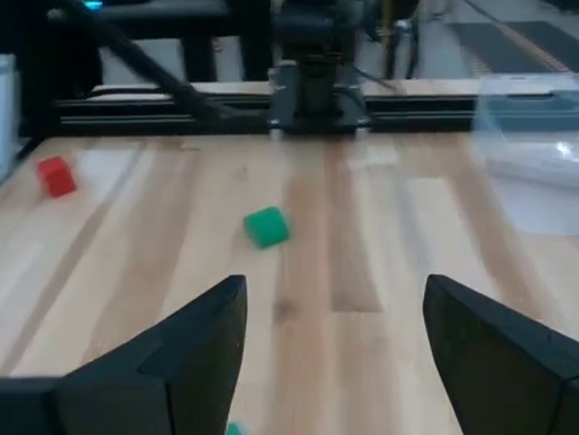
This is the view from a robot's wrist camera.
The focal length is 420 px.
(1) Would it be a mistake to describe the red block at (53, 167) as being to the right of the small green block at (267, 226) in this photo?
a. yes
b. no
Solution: a
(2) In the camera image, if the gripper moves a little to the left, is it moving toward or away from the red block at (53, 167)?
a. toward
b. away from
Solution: a
